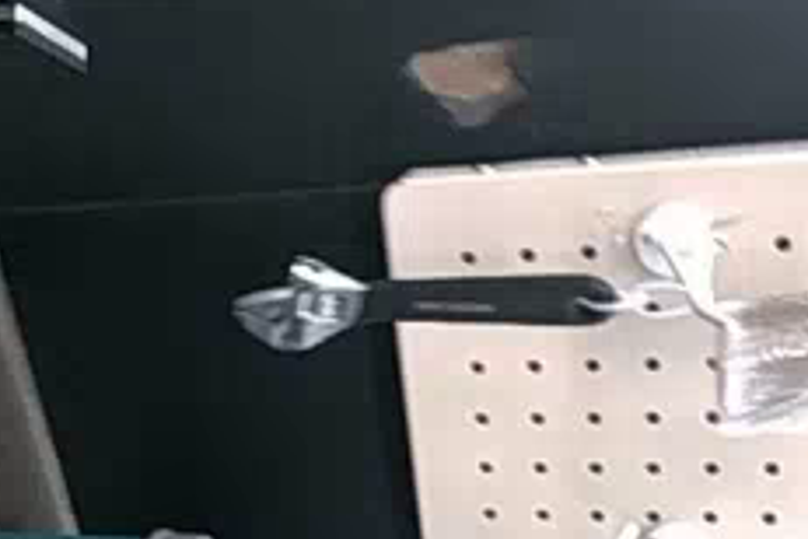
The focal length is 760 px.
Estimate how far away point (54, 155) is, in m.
0.454
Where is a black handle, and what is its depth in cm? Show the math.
Position in the image: (540, 299)
Edge pixels: (369, 301), (613, 301)
Apparent span = 613 - 369 = 244 px
True span ≈ 9.4 cm
Distance from the camera = focal length * true span / apparent span = 760 * 9.4 / 244 = 29.3 cm
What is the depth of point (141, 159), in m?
0.446
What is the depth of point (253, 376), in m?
0.472
